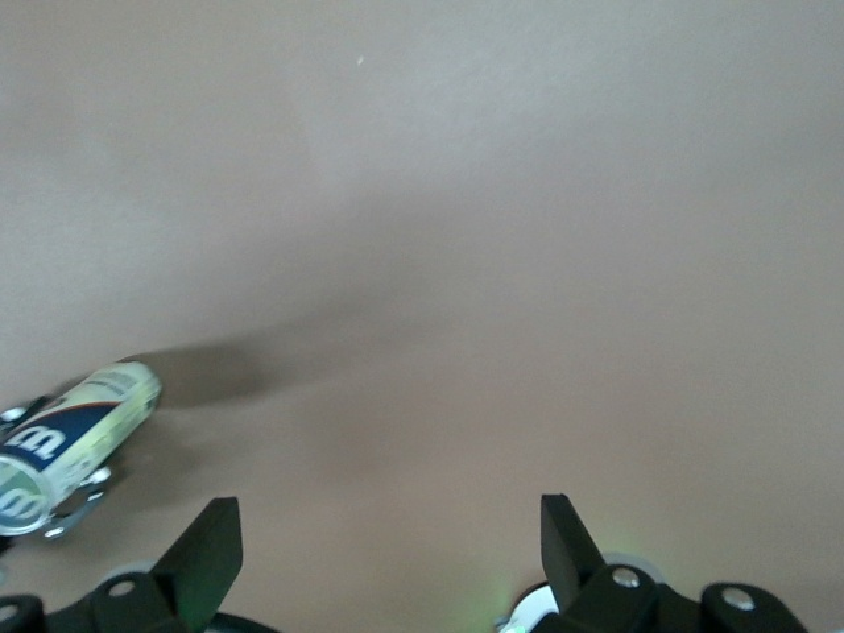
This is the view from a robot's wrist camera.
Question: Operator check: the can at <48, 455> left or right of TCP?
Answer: left

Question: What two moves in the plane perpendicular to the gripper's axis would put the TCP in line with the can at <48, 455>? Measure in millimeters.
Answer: 303 millimeters left / 85 millimeters down

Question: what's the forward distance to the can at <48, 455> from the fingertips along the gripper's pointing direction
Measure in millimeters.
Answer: 255 millimeters

